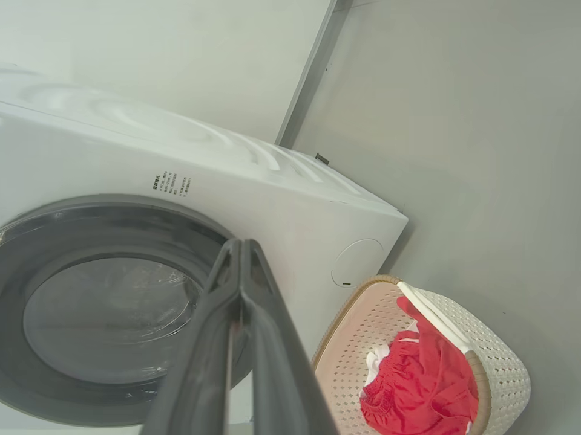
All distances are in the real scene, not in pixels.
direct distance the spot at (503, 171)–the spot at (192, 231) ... 462 millimeters
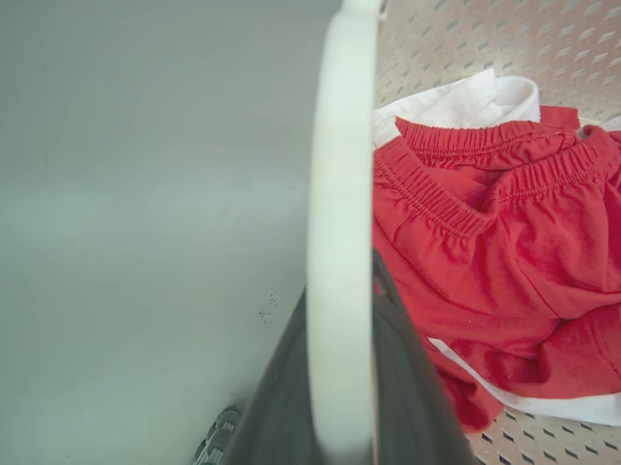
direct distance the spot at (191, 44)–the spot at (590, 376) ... 424 millimeters
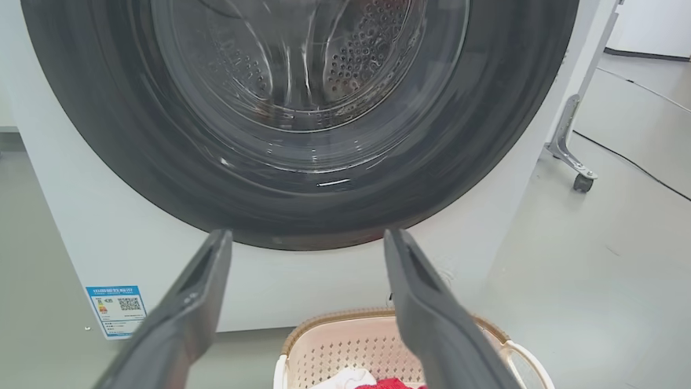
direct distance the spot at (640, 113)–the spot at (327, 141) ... 2036 millimeters
